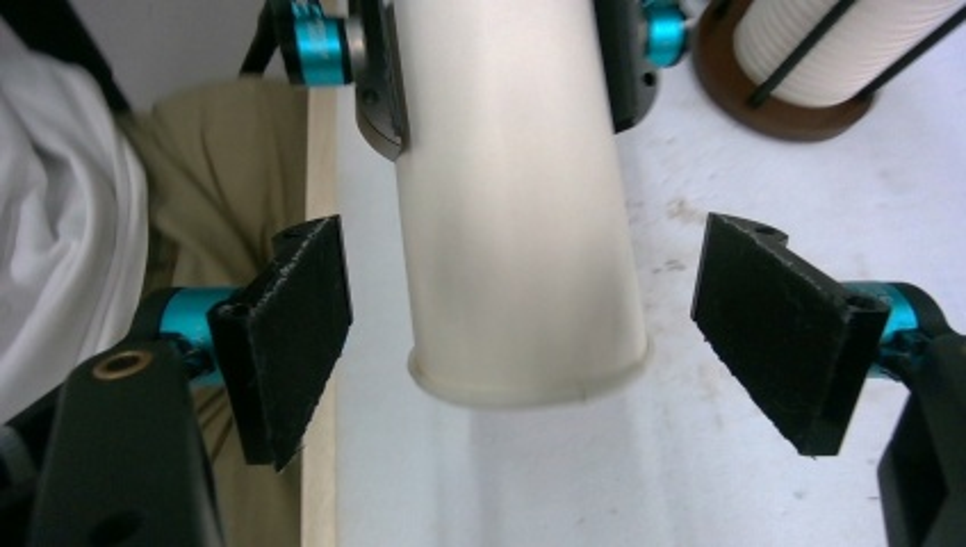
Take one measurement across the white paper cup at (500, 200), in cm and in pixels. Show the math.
Actual size ~ 5.6 cm
Edge pixels: (401, 208), (624, 191)
Size in pixels = sqrt((624 - 401)**2 + (208 - 191)**2) = 224 px
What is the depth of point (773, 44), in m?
0.253
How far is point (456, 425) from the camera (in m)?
0.209
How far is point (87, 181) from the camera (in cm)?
27.0
